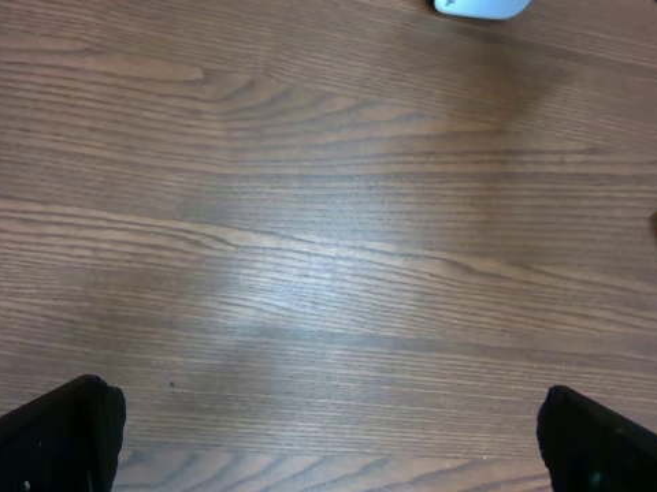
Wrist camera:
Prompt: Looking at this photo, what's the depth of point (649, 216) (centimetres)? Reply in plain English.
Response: Point (649, 216) is at a depth of 42.1cm.

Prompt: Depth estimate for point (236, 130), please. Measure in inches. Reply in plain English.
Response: The camera is separated from point (236, 130) by 13.5in.

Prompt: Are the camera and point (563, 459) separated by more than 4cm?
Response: yep

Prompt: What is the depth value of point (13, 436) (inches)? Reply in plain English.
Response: Relative to the camera, point (13, 436) sits at a depth of 2.7in.

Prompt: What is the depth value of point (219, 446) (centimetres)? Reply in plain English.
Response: The distance between the lens and point (219, 446) is 31.2cm.

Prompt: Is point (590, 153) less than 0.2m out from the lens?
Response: nope

